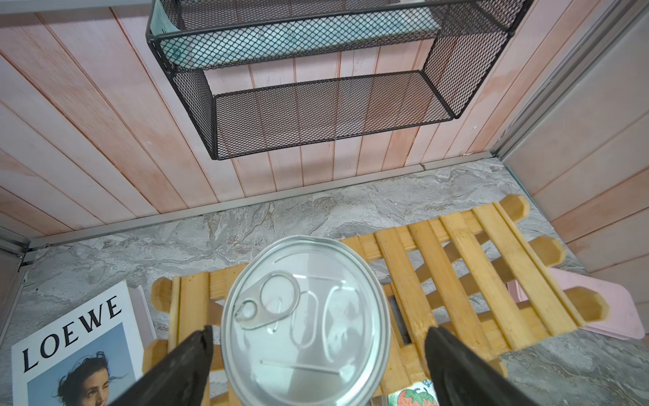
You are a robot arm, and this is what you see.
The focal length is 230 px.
Please give distance of the surface at (x=498, y=37) from the surface at (x=282, y=98). [m] Tell me briefly.
Straight line: 0.253 m.

Please give distance of the surface at (x=83, y=81) from the surface at (x=499, y=166). [m] Tell me briefly.
Straight line: 0.836 m.

Please give distance of the surface at (x=310, y=300) from the surface at (x=191, y=312). [m] Tell me briefly.
Straight line: 0.104 m.

